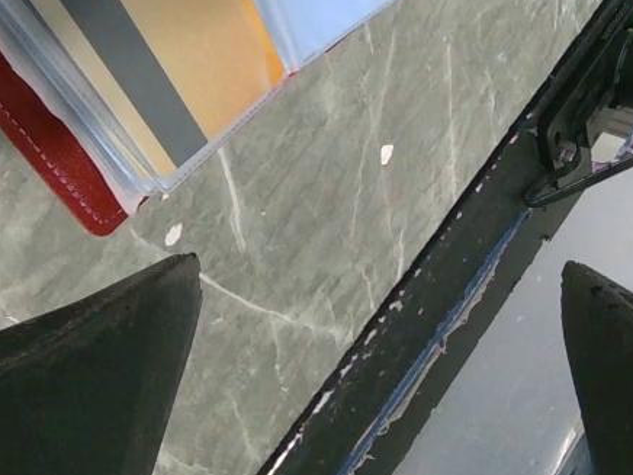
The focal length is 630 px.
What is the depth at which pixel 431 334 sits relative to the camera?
380mm

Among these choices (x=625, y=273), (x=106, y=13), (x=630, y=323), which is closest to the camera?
(x=630, y=323)

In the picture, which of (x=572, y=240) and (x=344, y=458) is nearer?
(x=344, y=458)

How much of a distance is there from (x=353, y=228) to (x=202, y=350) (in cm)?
8.4

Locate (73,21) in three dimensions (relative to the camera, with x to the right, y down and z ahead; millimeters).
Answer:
(-59, -54, 160)

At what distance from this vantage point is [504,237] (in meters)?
0.395

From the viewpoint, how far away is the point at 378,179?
0.287m

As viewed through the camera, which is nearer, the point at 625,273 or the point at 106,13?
the point at 106,13

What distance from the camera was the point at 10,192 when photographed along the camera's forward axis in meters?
0.182

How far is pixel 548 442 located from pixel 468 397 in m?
0.271

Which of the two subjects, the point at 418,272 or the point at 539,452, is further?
the point at 539,452

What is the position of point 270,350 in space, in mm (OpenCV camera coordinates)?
(-19, 49, 284)

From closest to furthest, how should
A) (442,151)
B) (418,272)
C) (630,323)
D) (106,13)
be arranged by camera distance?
(630,323) → (106,13) → (442,151) → (418,272)

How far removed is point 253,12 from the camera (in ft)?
0.631

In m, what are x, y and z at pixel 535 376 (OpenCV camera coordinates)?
(0.196, 0.125, 0.548)

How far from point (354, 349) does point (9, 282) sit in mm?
183

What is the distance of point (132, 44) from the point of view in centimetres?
17.2

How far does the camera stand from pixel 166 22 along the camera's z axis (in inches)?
6.93

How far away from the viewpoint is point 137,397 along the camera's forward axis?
0.123 metres

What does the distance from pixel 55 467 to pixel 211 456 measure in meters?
0.198

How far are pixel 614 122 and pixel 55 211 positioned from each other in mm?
374

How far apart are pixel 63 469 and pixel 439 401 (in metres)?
0.352

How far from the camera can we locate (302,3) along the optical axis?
20.3 centimetres
